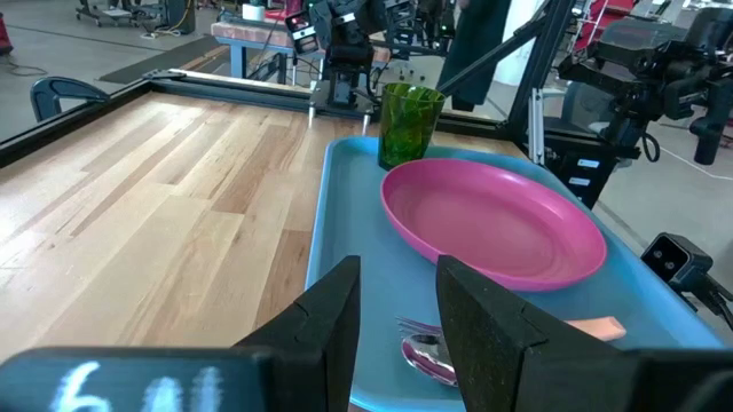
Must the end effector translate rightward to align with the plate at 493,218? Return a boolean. true
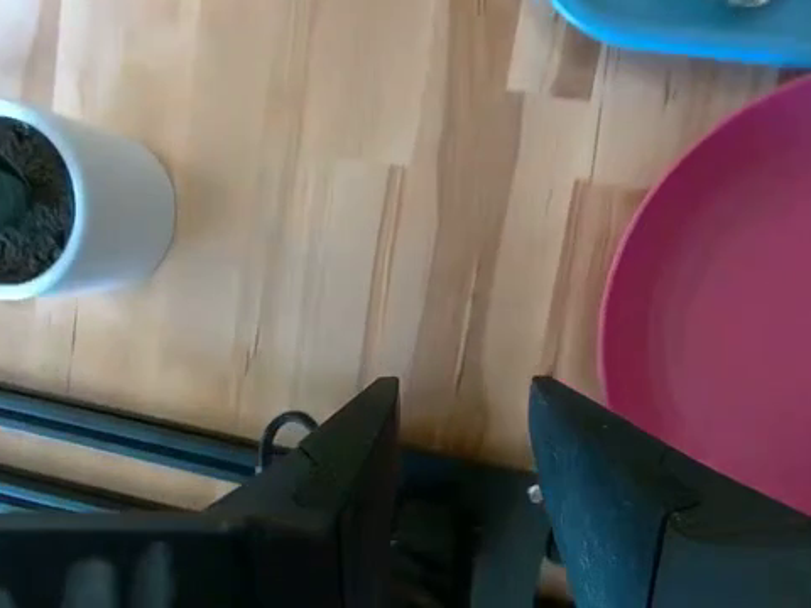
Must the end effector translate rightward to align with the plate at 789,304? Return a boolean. true
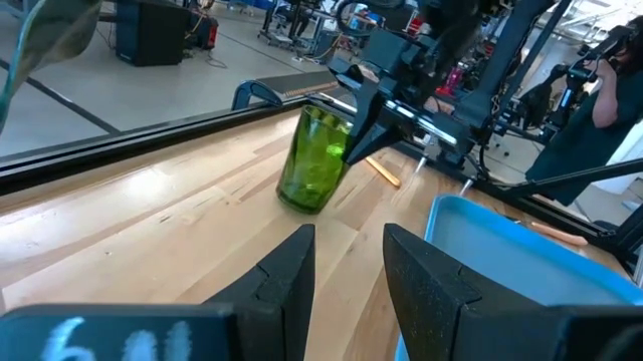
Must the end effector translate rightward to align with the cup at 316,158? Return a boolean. false
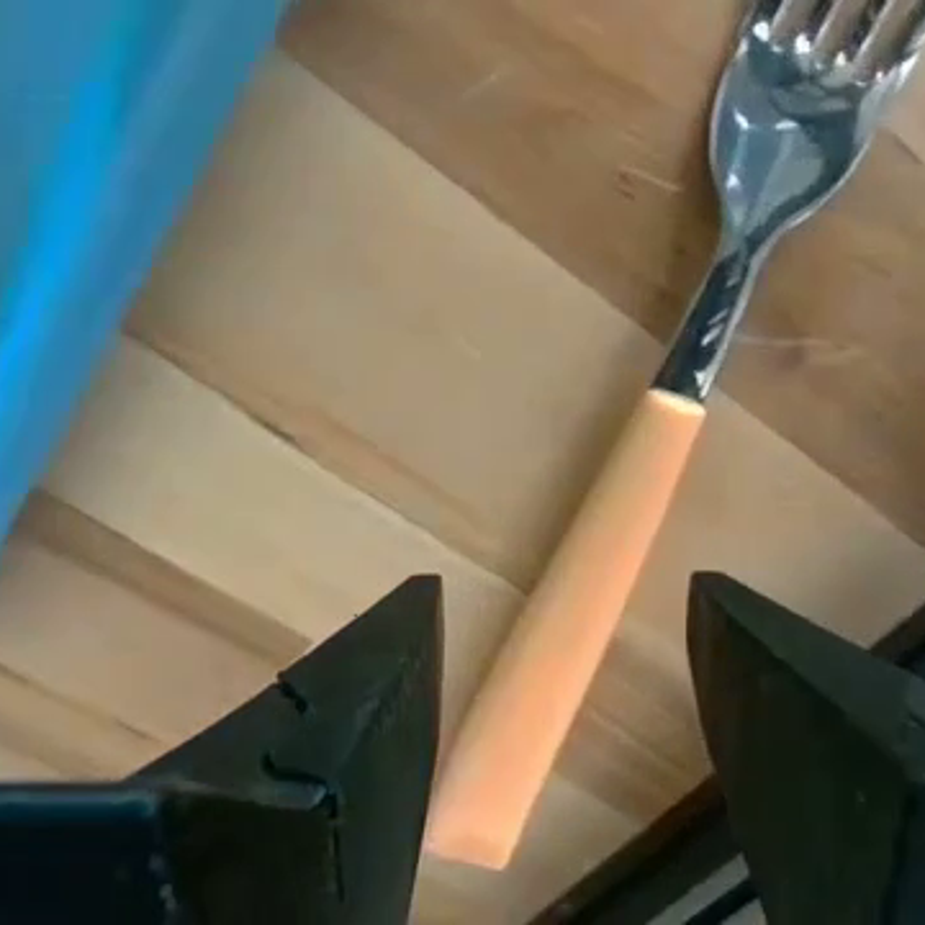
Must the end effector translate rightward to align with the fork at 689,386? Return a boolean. true
